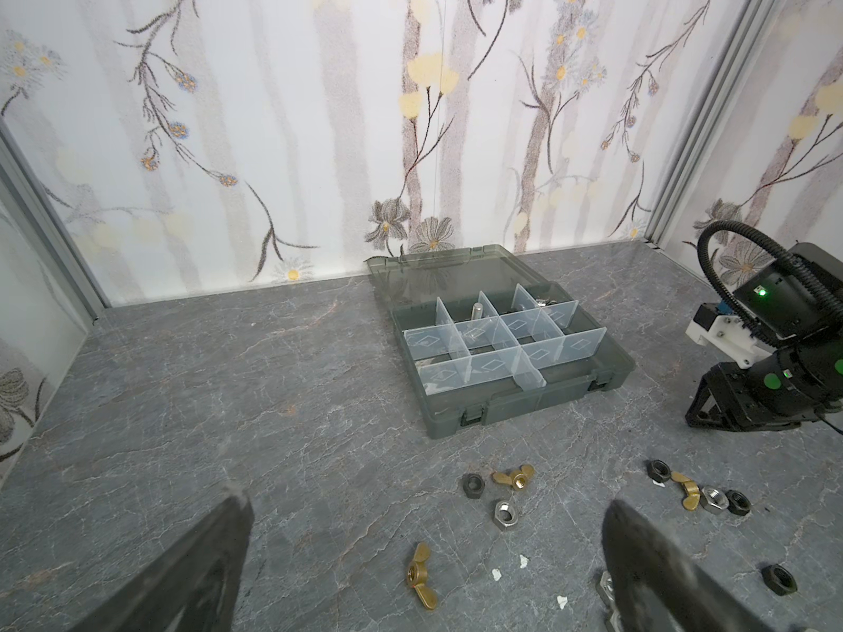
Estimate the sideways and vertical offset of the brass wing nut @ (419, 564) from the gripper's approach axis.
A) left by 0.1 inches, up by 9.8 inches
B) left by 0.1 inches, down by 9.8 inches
B
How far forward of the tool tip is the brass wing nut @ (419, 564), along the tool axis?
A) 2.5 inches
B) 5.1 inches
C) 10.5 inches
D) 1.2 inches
B
